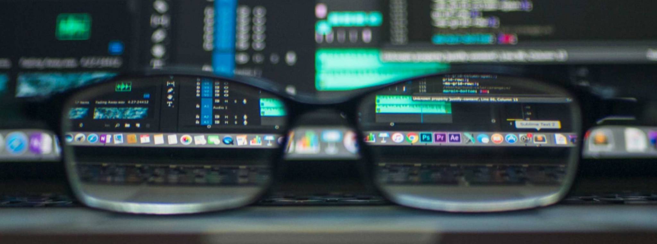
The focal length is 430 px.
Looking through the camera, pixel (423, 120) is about 11.3 centimetres away.
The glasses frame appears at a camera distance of 10.1 centimetres.
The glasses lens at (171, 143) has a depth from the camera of 11.7 centimetres.
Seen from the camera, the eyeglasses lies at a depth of 10.9 centimetres.
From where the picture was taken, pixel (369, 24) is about 14.3 centimetres away.
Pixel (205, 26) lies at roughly 14.2 centimetres from the camera.
